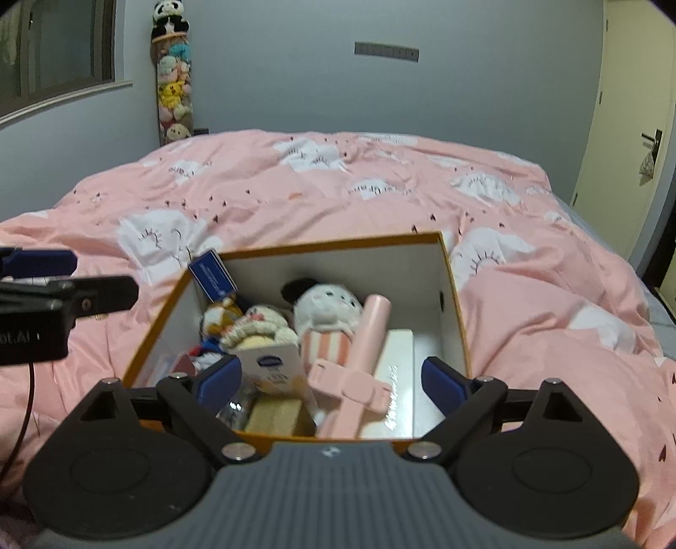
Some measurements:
**In terms of distance to the camera, which is greater: the white book at column 399, row 380 or the orange box at column 454, row 304?**
white book

**Depth to the bed at column 338, row 190, please. (in inches)**
29.8

**I need to know which is nearer the camera, the blue card box at column 211, row 277 or the pink selfie stick at column 363, row 351.**
pink selfie stick

**how far away is the spot at pixel column 549, row 311 from the camera in this shot
(in inches)**
11.8

**Find the distance between the spot at pixel column 501, row 346 and the camera. (in inches)**
11.2

**Is the spot at pixel column 478, row 346 farther from the camera than the spot at pixel column 554, row 284? Answer yes or no.**
no

**Looking at this photo, what's the depth of the spot at pixel column 309, row 414, in inches?**
10.8

**What distance is the spot at pixel column 329, row 327 from the camera at, in inches?**
12.2

